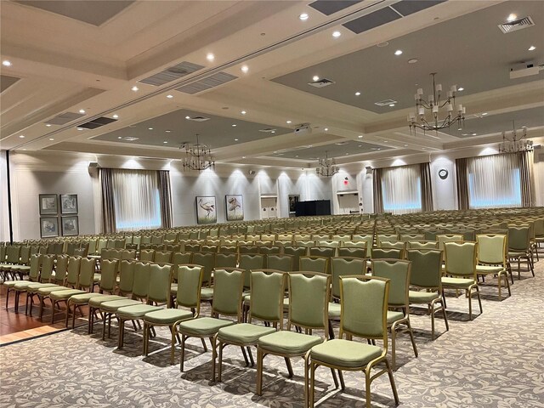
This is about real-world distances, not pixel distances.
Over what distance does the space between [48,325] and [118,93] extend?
5248 mm

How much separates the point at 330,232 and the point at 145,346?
6.42 metres

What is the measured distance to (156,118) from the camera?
13.3m

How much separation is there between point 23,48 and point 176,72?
257 centimetres

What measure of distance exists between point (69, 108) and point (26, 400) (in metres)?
8.24

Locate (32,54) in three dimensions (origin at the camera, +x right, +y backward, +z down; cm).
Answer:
(-406, -696, -253)

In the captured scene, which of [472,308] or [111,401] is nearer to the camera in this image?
[111,401]

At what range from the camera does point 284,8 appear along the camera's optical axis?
5758 mm

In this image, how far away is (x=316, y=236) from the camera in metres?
9.08

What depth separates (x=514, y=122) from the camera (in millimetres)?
18312

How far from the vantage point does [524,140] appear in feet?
68.0

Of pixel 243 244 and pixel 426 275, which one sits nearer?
pixel 426 275

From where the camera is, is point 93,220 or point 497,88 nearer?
point 497,88

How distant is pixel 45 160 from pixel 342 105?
12.4m

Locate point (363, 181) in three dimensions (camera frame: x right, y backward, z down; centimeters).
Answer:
(671, -3012, -165)

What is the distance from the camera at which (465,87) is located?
39.5 feet

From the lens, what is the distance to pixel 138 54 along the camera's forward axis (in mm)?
7945

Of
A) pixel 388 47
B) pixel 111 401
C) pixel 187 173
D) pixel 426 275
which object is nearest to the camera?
pixel 111 401

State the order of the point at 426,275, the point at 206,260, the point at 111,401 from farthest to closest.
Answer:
the point at 206,260 → the point at 426,275 → the point at 111,401

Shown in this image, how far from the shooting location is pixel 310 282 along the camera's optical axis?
3818 millimetres

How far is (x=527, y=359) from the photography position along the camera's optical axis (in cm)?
386

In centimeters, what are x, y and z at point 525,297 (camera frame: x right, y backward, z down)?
(385, -623, 143)

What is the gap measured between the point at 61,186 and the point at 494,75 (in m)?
16.7
